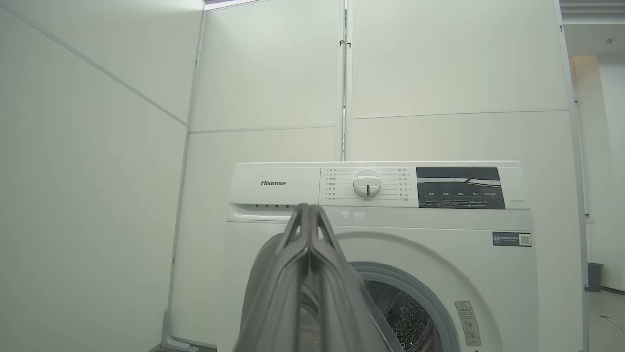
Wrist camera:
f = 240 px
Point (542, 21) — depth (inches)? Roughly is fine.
Maybe 32 in.
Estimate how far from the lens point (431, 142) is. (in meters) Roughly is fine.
The depth is 0.85 m.
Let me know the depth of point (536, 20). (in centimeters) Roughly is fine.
That's 81 cm.
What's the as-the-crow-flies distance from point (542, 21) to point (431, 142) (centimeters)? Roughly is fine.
~61 cm
